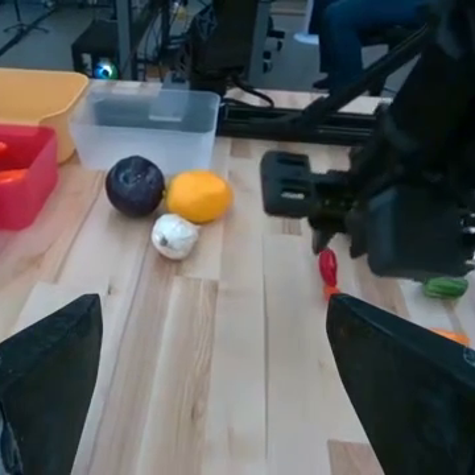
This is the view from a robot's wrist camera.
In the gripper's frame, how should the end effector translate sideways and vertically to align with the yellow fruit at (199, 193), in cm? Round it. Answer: 1 cm to the right; 5 cm down.
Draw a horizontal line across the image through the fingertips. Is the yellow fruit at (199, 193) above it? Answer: Yes.
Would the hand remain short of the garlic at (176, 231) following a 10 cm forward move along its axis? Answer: Yes.
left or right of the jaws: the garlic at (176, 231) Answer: Left.
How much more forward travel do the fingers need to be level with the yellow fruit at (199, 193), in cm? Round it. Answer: About 35 cm.
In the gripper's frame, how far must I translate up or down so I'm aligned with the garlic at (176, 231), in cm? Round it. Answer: 8 cm down.
